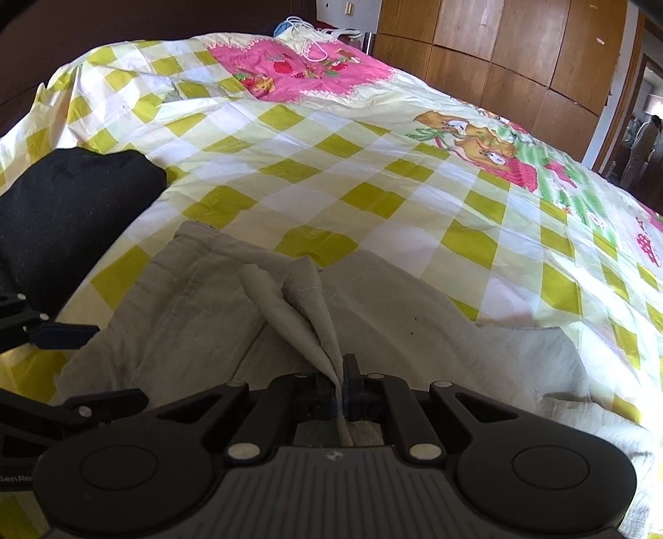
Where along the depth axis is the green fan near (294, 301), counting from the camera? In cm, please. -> not found
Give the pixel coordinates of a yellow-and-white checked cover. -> (373, 166)
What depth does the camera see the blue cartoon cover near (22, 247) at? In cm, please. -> not found
